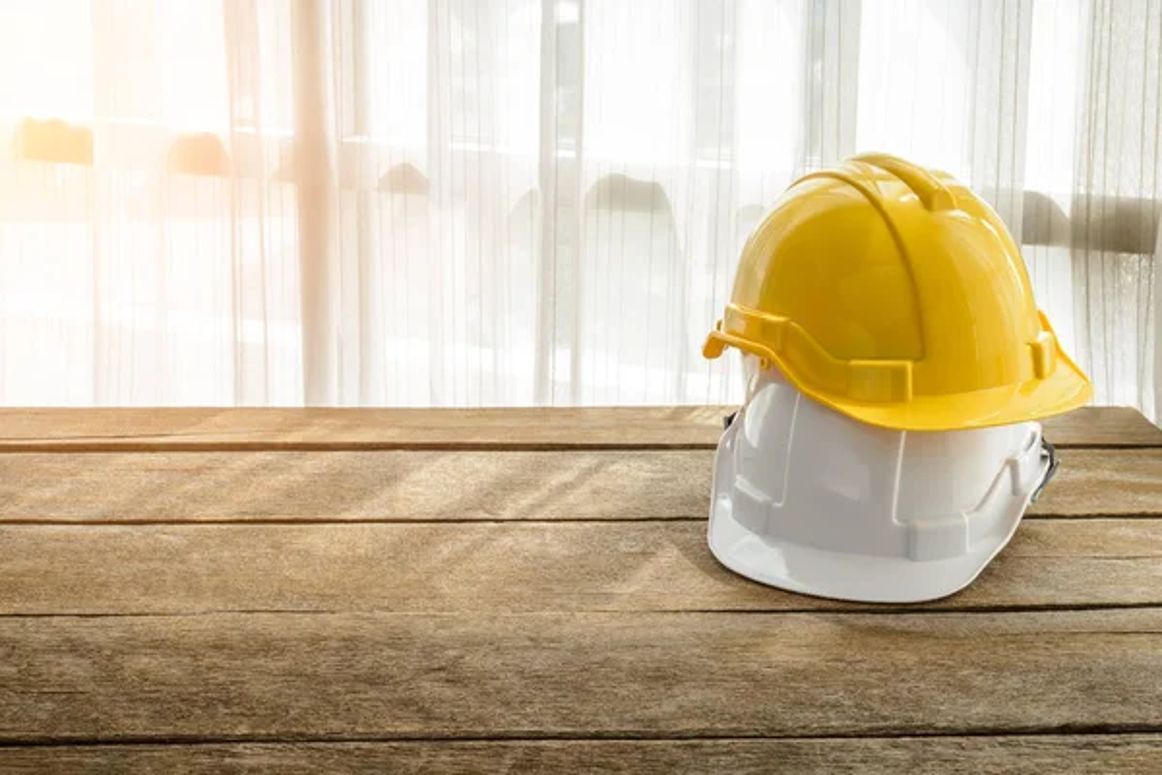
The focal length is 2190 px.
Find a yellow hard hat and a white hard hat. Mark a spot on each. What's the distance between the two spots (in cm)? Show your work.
Yellow hard hat: pixel (897, 305), depth ≈ 145.3 cm
White hard hat: pixel (864, 498), depth ≈ 148.3 cm
Difference in the image plane ≈ 13.1 cm
Depth difference = 148.3 − 145.3 = 3.0 cm
Total distance = √(difference in the image plane² + depth difference²) = √(13.1² + 3.0²) = 13.4 cm
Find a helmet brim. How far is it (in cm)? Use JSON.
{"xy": [849, 566], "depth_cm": 148.4}
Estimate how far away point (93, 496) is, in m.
1.66
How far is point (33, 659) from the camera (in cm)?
135.4
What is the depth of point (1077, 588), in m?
1.48
